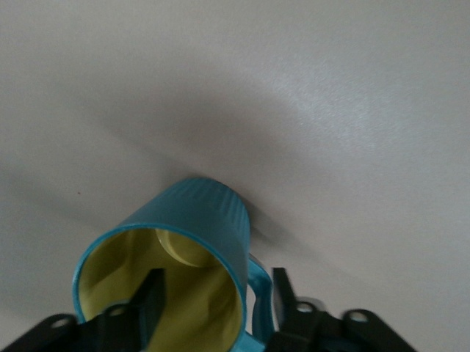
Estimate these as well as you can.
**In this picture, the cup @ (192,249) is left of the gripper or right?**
left

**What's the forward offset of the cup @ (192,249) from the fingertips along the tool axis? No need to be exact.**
2 inches

